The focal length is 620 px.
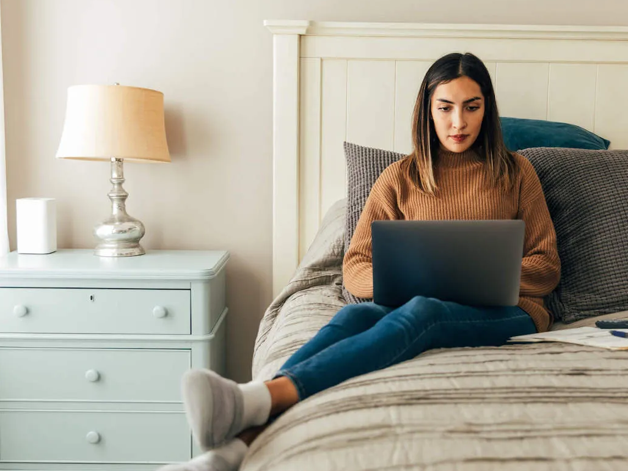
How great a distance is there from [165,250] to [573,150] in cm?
138

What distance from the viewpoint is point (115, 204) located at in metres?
2.05

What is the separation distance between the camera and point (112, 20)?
2.14 metres

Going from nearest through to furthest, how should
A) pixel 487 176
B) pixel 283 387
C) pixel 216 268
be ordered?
pixel 283 387
pixel 487 176
pixel 216 268

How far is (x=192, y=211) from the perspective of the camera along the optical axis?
220cm

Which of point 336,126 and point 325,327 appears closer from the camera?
point 325,327

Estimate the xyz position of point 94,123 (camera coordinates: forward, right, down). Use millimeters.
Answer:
(1884, -659, -336)

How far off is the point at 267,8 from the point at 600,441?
180 cm

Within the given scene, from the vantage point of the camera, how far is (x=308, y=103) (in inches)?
81.0

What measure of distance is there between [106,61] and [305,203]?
0.84 meters

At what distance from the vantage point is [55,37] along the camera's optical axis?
7.05ft

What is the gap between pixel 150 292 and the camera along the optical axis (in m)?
1.81

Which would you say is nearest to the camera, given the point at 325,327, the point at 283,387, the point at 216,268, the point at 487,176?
the point at 283,387

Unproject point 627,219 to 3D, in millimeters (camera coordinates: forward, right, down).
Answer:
(1457, 753, -38)

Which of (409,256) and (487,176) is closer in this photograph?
(409,256)

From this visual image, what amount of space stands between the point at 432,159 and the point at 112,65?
1.22 metres

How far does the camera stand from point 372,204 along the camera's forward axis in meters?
1.55

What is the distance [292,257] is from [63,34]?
1093 millimetres

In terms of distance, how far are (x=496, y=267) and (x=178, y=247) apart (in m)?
1.37

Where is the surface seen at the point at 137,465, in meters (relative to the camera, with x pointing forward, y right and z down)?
(1.81, -0.51, 0.67)

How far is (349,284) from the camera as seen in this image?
1.44 meters

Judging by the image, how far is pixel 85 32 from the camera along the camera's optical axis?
2143 mm
